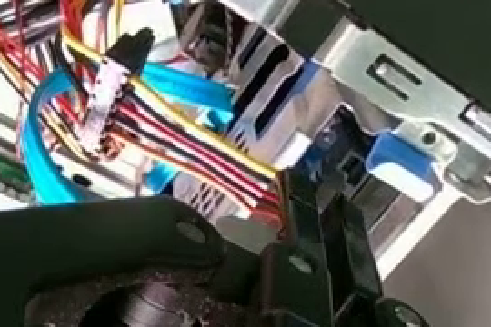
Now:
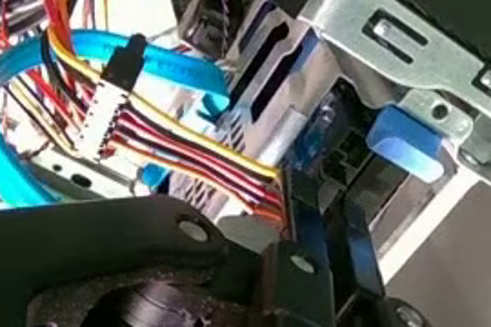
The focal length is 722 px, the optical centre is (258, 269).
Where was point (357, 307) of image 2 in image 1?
[355, 308]
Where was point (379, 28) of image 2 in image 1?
[380, 70]
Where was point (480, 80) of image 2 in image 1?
[466, 114]
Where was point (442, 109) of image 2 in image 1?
[431, 136]
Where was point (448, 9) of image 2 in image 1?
[440, 57]
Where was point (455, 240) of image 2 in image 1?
[434, 243]
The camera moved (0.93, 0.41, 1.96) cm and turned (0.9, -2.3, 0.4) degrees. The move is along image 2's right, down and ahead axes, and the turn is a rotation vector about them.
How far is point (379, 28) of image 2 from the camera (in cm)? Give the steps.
Match in image 1: (380, 70)
Lens distortion: small
With the camera's turn undone = (380, 70) rotated by (-0.9, 2.3, -0.4) degrees = (408, 80)
Disparity in y = 80 − 28 = 52 px
Pixels from centre = 80 − 269 = -189 px
Depth = (focal length × move down − pixels from centre × move ahead) / disparity = (722 × 0.41 − (-189) × 1.96) / 52 = (296.02 − (-370.44)) / 52 = 666.46 / 52 = 12.8 cm
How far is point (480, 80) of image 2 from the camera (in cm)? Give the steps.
Match in image 1: (466, 114)
Lens distortion: small
With the camera's turn undone = (466, 114) rotated by (-0.9, 2.3, -0.4) degrees = (496, 122)
Disparity in y = 122 − 80 = 42 px
Pixels from centre = 122 − 269 = -147 px
Depth = (focal length × move down − pixels from centre × move ahead) / disparity = (722 × 0.41 − (-147) × 1.96) / 42 = (296.02 − (-288.12)) / 42 = 584.14 / 42 = 13.9 cm
